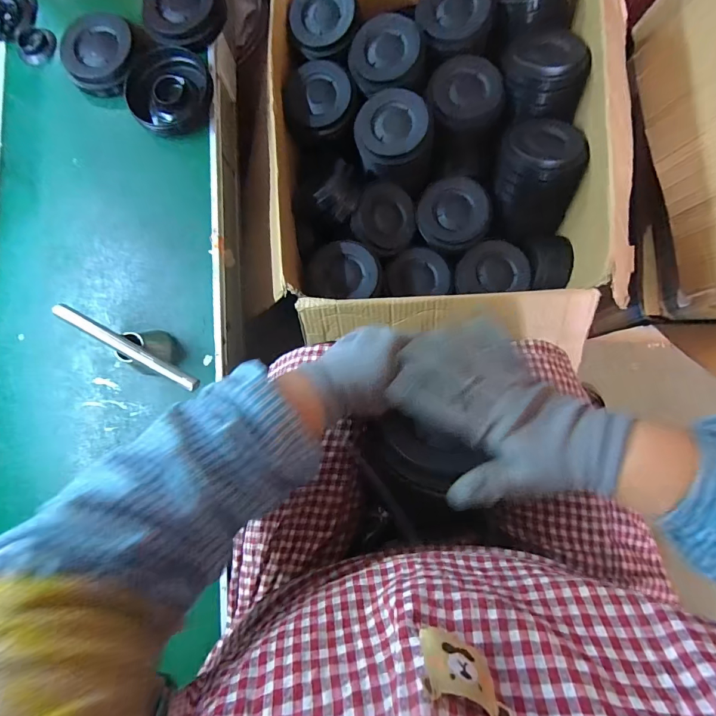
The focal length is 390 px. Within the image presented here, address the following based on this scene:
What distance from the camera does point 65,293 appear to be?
0.547 meters

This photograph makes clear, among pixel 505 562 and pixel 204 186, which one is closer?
pixel 505 562

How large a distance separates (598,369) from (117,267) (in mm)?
1332

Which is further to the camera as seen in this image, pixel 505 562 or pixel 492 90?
pixel 492 90

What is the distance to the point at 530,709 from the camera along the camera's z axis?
0.181 meters

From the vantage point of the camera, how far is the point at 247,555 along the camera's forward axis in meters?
0.396

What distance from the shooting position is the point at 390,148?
24.24 inches

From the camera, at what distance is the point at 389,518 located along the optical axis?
37.9 centimetres

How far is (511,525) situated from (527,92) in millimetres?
645

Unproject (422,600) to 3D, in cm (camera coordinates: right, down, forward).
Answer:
(3.7, 14.0, 22.3)

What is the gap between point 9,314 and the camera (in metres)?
0.551

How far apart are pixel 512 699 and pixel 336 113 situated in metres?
0.735

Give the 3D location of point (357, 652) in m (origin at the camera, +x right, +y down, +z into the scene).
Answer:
(0.000, 0.160, 0.211)

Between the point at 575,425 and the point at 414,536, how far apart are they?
0.601 ft

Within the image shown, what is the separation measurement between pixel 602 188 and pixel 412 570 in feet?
1.912

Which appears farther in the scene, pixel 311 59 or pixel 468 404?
pixel 311 59

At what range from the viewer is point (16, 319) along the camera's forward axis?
54.7 cm

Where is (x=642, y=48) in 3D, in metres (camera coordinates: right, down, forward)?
(0.553, -0.603, 0.753)

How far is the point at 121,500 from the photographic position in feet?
0.764

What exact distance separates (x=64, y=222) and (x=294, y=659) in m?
0.643

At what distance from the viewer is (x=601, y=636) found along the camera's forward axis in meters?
0.207

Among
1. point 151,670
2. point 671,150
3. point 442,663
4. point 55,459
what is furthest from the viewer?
point 671,150

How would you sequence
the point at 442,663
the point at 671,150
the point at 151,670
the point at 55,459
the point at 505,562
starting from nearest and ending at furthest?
the point at 442,663, the point at 151,670, the point at 505,562, the point at 55,459, the point at 671,150
